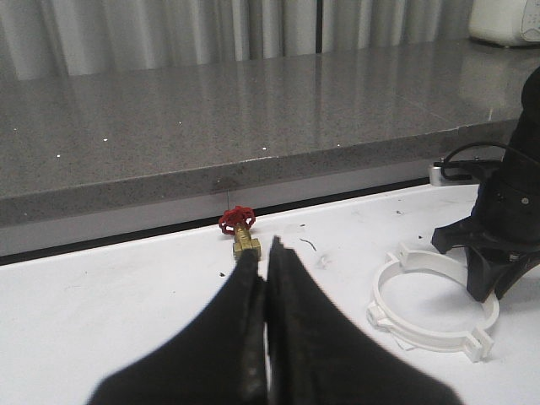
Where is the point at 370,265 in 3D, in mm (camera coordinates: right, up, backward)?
(125, -102, -518)

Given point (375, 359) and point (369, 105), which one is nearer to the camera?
point (375, 359)

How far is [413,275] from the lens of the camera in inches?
19.62

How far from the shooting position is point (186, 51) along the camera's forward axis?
1.149 meters

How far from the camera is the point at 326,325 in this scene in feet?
0.260

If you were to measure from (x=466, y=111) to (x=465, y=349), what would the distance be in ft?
1.469

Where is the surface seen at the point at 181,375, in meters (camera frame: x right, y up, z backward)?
(-0.013, -0.028, -0.061)

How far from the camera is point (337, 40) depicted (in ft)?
4.090

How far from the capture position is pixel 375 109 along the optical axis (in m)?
0.748

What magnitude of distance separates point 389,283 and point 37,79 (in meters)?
0.989

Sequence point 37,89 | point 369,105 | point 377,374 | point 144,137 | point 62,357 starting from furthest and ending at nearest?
point 37,89 → point 369,105 → point 144,137 → point 62,357 → point 377,374

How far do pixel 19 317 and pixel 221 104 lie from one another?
502 millimetres

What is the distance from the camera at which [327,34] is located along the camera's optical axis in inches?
47.70

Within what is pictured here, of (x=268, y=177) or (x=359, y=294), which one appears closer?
(x=359, y=294)

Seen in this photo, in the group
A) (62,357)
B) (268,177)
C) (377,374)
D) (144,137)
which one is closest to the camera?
(377,374)

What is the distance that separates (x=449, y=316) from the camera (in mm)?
440

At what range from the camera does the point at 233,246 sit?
54.7 cm

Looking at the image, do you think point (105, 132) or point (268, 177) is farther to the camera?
point (105, 132)

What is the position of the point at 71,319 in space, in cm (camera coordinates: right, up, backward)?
(-22.0, -14.9, -45.9)

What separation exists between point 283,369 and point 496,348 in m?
0.407

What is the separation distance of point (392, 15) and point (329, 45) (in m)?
0.221

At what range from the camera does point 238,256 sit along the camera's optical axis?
1.726 feet

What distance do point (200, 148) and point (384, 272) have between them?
32.2cm
